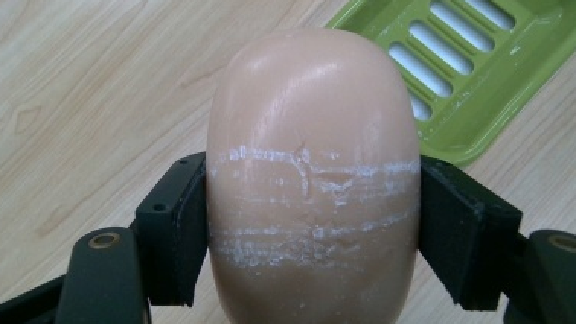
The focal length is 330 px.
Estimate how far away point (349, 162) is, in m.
0.07
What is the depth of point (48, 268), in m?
0.18
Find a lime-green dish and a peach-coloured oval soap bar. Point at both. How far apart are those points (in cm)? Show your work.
Lime-green dish: pixel (479, 44), depth ≈ 18.1 cm
Peach-coloured oval soap bar: pixel (313, 149), depth ≈ 7.4 cm
Difference in the image plane ≈ 12.3 cm
Depth difference = 18.1 − 7.4 = 10.7 cm
Straight-line distance = √(difference in the image plane² + depth difference²) = √(12.3² + 10.7²) = 16.3 cm
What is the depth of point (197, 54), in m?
0.20
